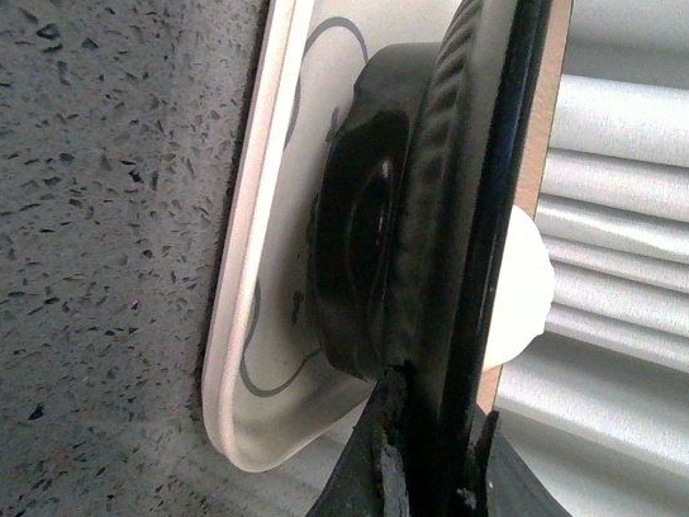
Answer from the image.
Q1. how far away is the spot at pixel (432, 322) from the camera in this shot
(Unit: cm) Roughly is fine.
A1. 8 cm.

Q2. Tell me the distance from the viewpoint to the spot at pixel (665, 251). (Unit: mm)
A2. It's 362 mm away.

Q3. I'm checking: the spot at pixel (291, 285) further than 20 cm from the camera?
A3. nope

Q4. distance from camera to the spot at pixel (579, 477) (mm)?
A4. Maybe 435 mm.

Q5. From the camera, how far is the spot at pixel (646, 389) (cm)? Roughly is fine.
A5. 41 cm, roughly.

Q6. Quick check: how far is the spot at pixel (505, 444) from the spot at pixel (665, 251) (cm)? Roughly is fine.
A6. Somewhere around 36 cm.

